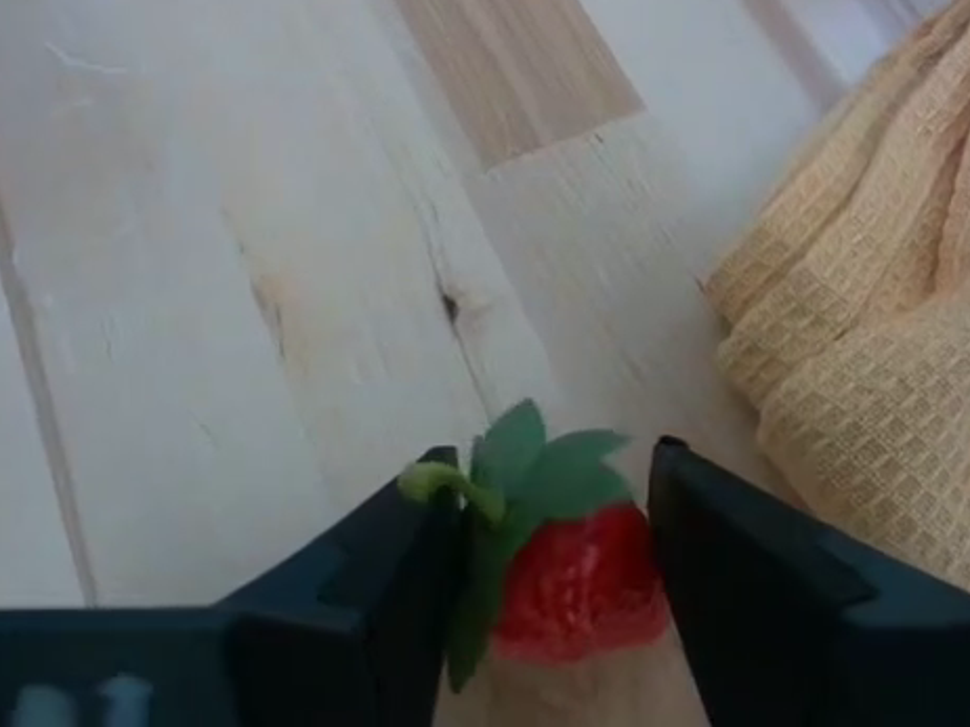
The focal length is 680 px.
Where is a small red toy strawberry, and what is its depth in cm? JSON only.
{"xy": [561, 601], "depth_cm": 9.5}
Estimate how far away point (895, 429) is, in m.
0.100
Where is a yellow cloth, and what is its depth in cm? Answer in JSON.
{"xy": [931, 293], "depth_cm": 10.7}
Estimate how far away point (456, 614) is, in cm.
9.7
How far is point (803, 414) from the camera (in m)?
0.103
